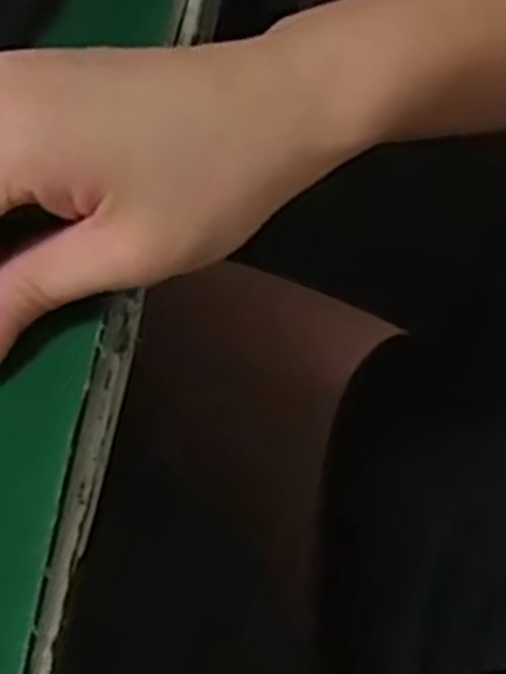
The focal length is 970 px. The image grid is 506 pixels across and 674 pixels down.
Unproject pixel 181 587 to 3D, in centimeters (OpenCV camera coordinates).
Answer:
(-6.7, 22.6, 92.1)

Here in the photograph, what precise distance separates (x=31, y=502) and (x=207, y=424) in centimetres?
29.3

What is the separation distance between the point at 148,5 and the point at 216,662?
0.72 metres

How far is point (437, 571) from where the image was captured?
492 mm

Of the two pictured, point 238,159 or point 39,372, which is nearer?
point 238,159

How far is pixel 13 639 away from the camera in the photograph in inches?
9.20

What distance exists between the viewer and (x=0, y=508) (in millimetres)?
248

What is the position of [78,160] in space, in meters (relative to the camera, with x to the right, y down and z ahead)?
(-0.041, -0.042, 0.224)

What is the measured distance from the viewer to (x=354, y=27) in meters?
0.26

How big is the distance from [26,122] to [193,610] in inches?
29.99

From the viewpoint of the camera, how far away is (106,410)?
0.27 metres

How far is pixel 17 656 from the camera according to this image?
0.762 ft

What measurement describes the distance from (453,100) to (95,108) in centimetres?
12.1

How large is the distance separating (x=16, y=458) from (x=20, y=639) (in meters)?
0.04

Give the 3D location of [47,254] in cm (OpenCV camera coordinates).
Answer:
(-5.2, -2.1, 24.3)

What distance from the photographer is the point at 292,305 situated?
0.57 m

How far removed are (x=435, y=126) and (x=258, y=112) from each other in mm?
83

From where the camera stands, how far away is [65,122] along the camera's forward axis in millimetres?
222

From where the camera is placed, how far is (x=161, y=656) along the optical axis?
91.8 centimetres
